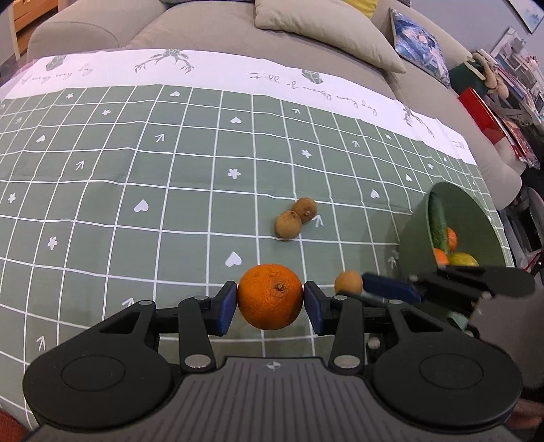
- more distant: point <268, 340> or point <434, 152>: point <434, 152>
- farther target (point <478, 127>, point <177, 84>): point <478, 127>
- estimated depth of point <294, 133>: 34.0 centimeters
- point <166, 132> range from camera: 28.0 centimeters
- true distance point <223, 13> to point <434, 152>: 67.1 centimeters
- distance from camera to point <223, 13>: 52.1 centimeters
